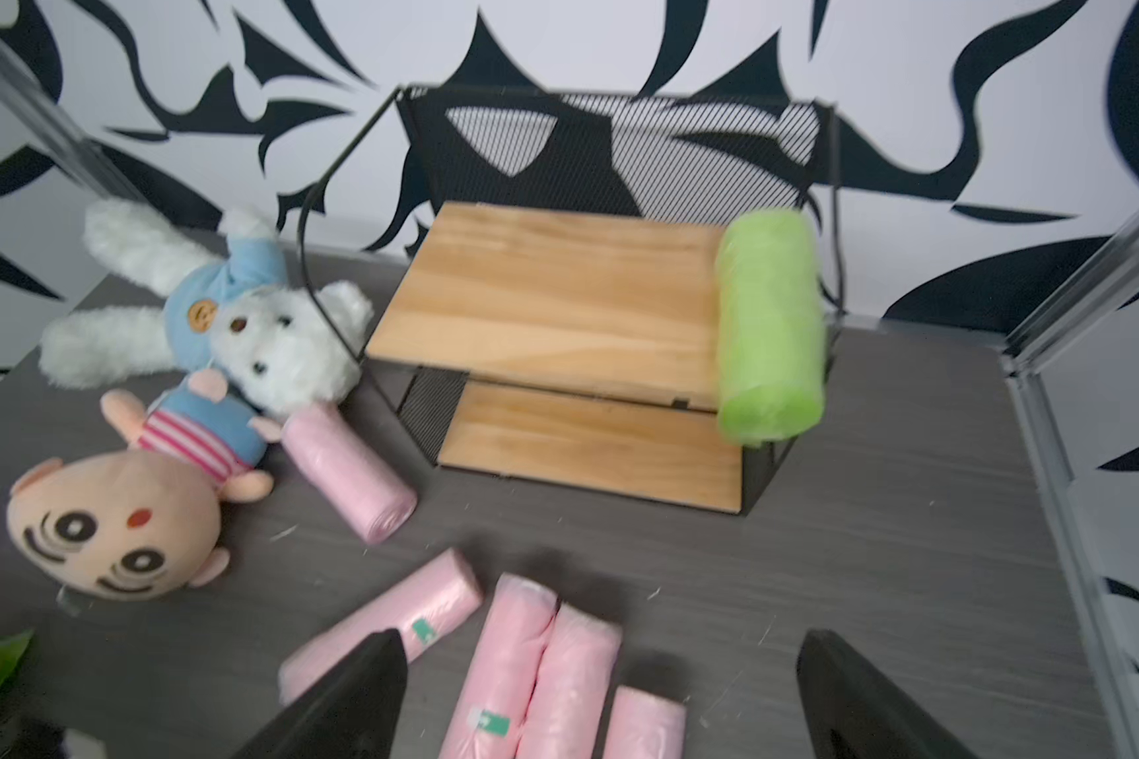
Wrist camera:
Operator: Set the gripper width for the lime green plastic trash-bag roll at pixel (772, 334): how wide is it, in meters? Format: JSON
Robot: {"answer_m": 0.054}
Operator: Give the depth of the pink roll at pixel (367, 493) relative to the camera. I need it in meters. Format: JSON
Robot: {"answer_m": 0.376}
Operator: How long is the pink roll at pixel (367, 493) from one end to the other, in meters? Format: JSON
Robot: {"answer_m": 0.141}
